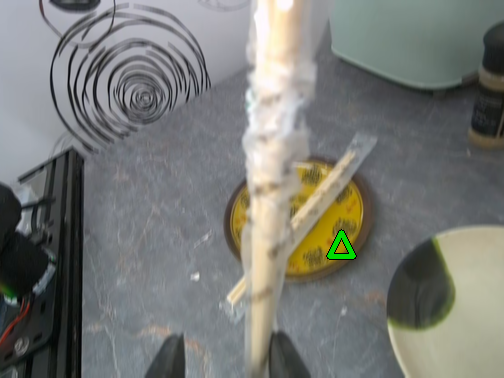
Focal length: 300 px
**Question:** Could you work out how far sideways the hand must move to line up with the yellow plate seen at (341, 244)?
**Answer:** 4.2 in right

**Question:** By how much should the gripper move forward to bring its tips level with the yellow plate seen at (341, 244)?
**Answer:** 6.5 in

